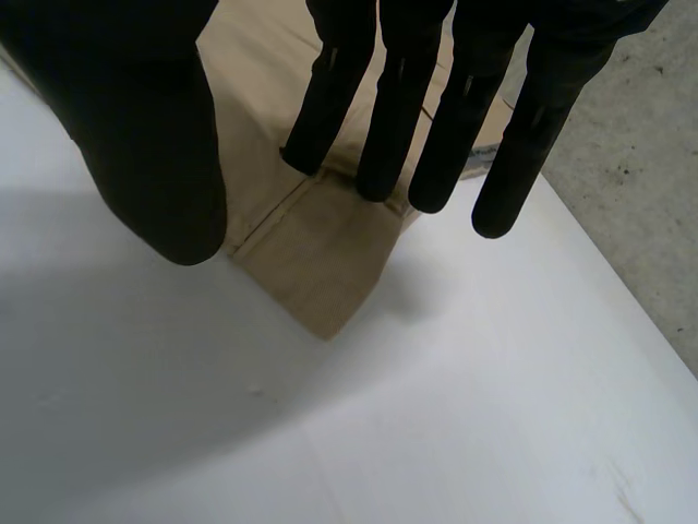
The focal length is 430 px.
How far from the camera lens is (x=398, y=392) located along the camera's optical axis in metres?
0.144

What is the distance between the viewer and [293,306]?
0.134 m

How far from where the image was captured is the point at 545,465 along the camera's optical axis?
175mm

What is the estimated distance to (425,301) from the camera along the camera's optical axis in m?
0.187

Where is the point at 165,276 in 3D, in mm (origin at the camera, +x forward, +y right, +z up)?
(112, -47, -5)

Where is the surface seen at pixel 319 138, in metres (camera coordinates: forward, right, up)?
(0.145, -0.009, 0.041)

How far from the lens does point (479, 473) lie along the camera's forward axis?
147 mm

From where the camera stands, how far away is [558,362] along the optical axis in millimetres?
243

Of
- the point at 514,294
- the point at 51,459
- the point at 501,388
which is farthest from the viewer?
the point at 514,294

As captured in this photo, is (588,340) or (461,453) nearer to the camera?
(461,453)

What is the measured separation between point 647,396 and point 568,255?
0.450ft

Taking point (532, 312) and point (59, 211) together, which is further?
point (532, 312)

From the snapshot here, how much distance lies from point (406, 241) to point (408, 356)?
65mm

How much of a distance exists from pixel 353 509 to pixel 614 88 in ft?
1.953

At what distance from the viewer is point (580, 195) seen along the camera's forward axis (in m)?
0.555

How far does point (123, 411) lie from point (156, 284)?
0.107ft

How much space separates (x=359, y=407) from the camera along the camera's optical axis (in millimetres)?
129

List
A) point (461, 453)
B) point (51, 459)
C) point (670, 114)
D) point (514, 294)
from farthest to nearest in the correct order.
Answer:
point (670, 114), point (514, 294), point (461, 453), point (51, 459)

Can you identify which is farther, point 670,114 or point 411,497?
point 670,114

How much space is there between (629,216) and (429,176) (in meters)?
0.503

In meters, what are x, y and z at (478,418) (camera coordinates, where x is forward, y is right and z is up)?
(0.164, 0.051, -0.061)

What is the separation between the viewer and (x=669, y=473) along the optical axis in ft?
0.847

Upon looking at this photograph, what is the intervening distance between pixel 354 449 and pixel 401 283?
8.0 cm
